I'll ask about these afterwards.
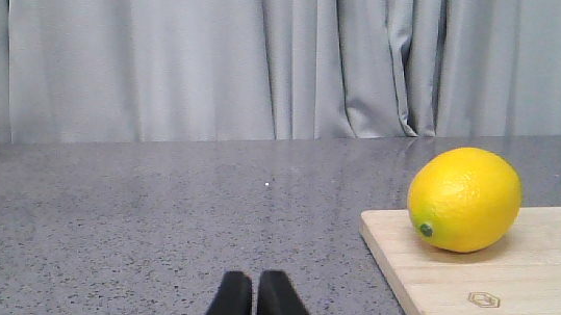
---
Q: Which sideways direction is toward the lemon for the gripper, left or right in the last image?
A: right
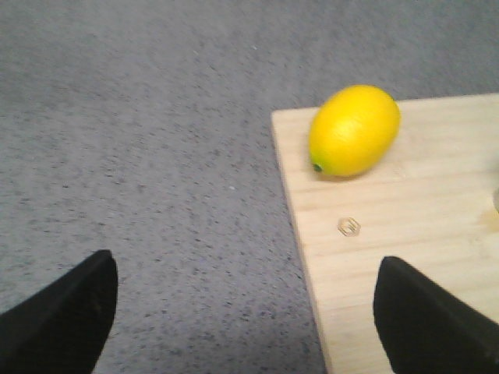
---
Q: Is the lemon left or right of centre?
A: right
